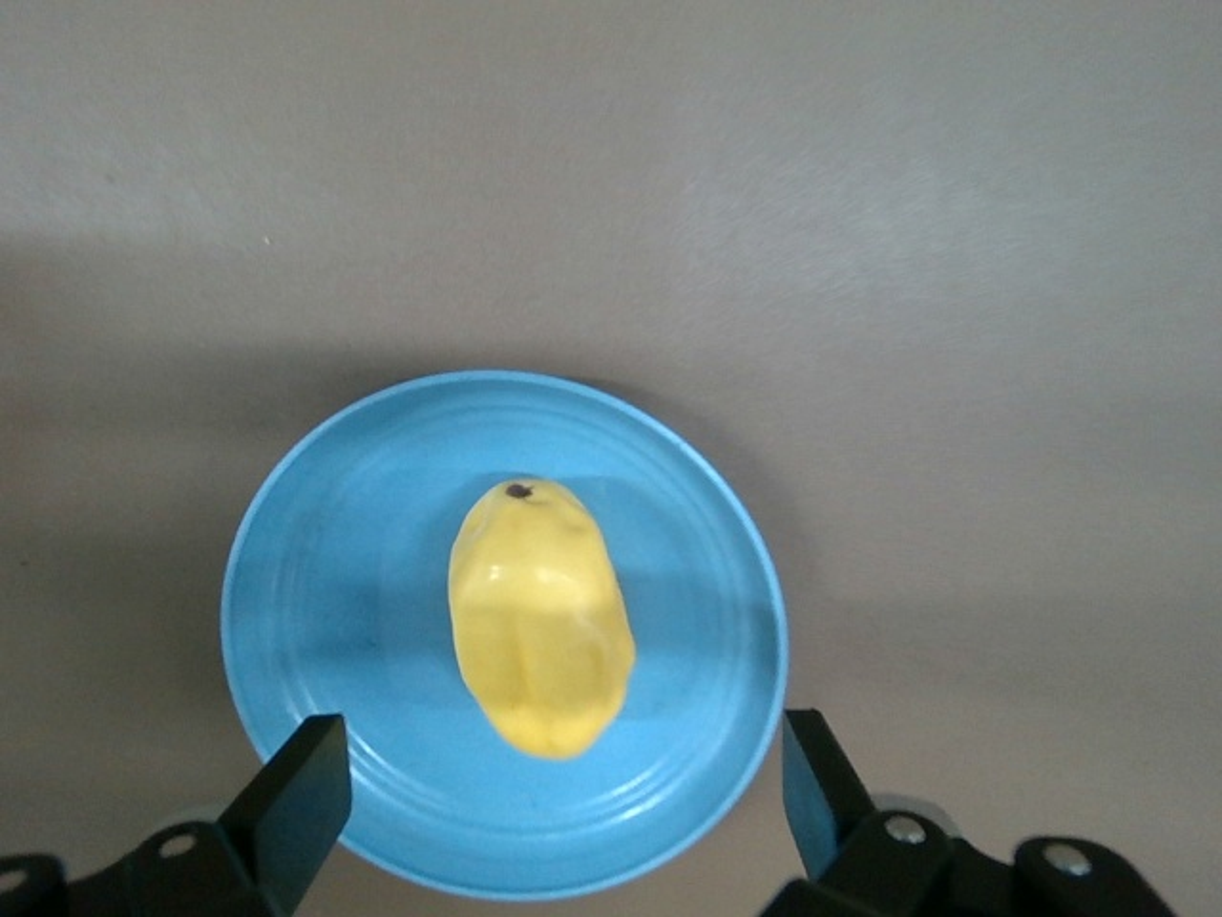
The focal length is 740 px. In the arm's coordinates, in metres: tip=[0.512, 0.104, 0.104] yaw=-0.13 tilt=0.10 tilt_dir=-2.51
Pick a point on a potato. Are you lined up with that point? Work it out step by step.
Potato: at (543, 614)
Going straight down, the gripper lands at: (588, 637)
Error right in the picture ≈ -0.012 m
Error up in the picture ≈ 0.007 m
Picture right, in the arm's axes = (cos(yaw), sin(yaw)) = (cos(-0.13), sin(-0.13)) = (0.992, -0.130)
Picture up, in the arm's axes = (-sin(yaw), cos(yaw)) = (0.130, 0.992)
Move = error right × picture right + error up × picture up = -0.012 × (0.992, -0.130) + 0.007 × (0.130, 0.992) = (-0.011, 0.009) m
Target = tip + move = (0.512, 0.104) + (-0.011, 0.009) = (0.501, 0.113) m
Length of the move = √((-0.011)² + 0.009²) = 0.014 m
Lined up (within 0.02 m)? 0.014 < 0.02, so yes
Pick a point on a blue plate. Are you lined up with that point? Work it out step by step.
Blue plate: at (325, 575)
Going straight down, the gripper lands at: (588, 637)
Error right in the picture ≈ -0.101 m
Error up in the picture ≈ 0.000 m
Picture right, in the arm's axes = (cos(yaw), sin(yaw)) = (cos(-0.13), sin(-0.13)) = (0.992, -0.130)
Picture up, in the arm's axes = (-sin(yaw), cos(yaw)) = (0.130, 0.992)
Move = error right × picture right + error up × picture up = -0.101 × (0.992, -0.130) + 0.000 × (0.130, 0.992) = (-0.100, 0.013) m
Target = tip + move = (0.512, 0.104) + (-0.100, 0.013) = (0.412, 0.117) m
Length of the move = √((-0.100)² + 0.013²) = 0.101 m
Lined up (within 0.02 m)? 0.101 ≥ 0.02, so no
